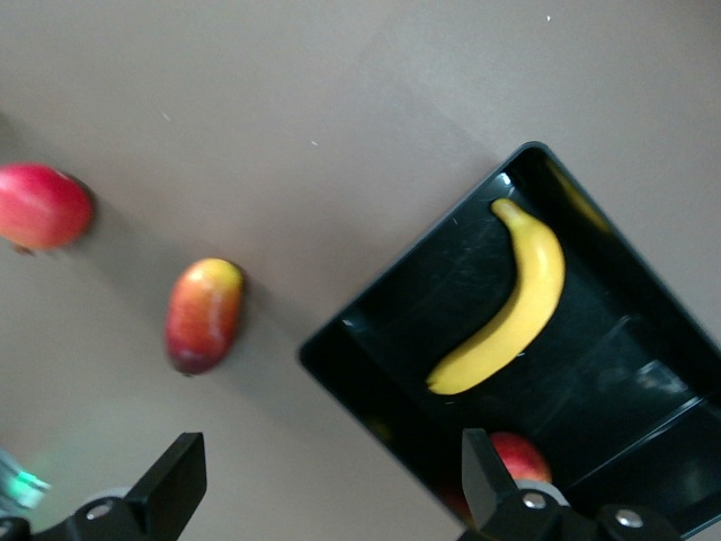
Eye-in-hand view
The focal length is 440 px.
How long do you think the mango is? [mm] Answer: About 116 mm.
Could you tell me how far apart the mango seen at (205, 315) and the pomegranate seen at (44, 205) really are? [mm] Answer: About 172 mm.
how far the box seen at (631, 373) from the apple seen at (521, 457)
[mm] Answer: About 136 mm.
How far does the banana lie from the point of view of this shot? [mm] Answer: About 406 mm.
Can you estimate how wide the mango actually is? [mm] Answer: About 68 mm.
